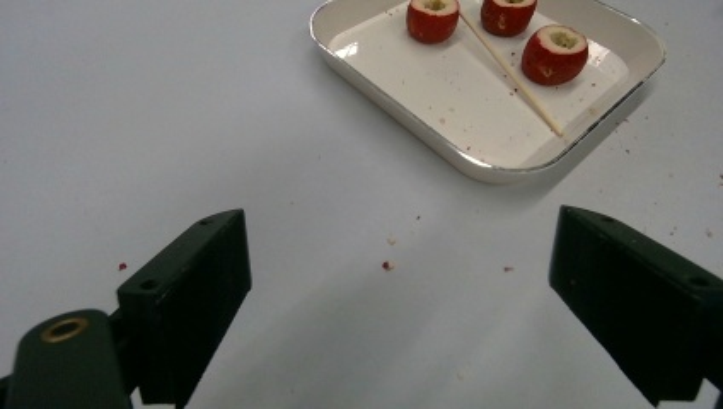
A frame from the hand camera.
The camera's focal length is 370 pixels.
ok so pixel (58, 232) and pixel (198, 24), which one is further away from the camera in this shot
pixel (198, 24)
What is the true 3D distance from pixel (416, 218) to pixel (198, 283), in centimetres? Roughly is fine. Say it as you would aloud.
ten centimetres
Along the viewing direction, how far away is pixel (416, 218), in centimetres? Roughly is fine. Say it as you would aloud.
sixteen centimetres
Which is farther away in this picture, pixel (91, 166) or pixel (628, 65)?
pixel (628, 65)
